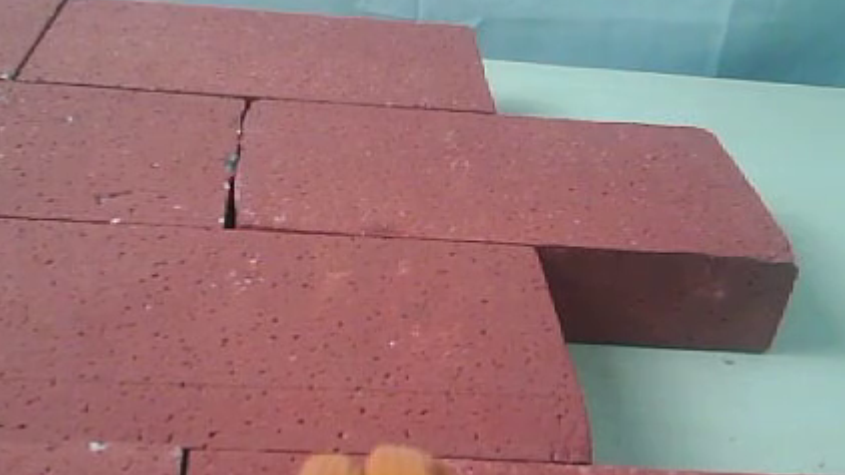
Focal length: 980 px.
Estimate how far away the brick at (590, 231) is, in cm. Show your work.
True span ≈ 23.1 cm
Endpoints: (237, 209), (788, 244)
Span in pixels = √((788 - 237)² + (244 - 209)²) = 552 px
Distance from the camera = focal length · true span / span in pixels = 980 · 23.1 / 552 = 41.0 cm
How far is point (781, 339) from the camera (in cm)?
44.2
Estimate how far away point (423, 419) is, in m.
0.311
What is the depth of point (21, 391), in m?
0.307
